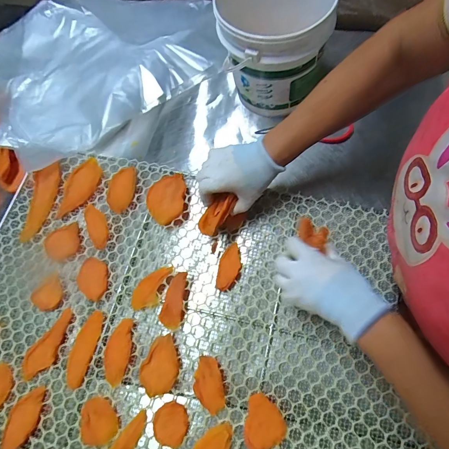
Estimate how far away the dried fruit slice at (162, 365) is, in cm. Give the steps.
Edge pixels: (173, 337), (145, 391)
Real size: about 9.4 cm
Size in pixels = sqrt((173 - 145)^2 + (391 - 337)^2) = 61 px
Focal length: about 300 px
Distance = focal length * real size / size in pixels = 300 * 9.4 / 61 = 46.2 cm
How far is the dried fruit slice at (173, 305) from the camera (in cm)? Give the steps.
Edge pixels: (184, 272), (168, 329)
Real size: about 9.9 cm
Size in pixels = sqrt((184 - 168)^2 + (329 - 272)^2) = 59 px
Distance = focal length * real size / size in pixels = 300 * 9.9 / 59 = 50.3 cm
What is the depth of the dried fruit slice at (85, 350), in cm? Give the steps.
Edge pixels: (98, 310), (68, 386)
Real size: about 13.0 cm
Size in pixels = sqrt((98 - 68)^2 + (386 - 310)^2) = 82 px
Distance = focal length * real size / size in pixels = 300 * 13.0 / 82 = 47.6 cm
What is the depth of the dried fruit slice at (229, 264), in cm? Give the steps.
Edge pixels: (233, 243), (225, 291)
Real size: about 8.4 cm
Size in pixels = sqrt((233 - 225)^2 + (291 - 243)^2) = 49 px
Distance = focal length * real size / size in pixels = 300 * 8.4 / 49 = 51.4 cm
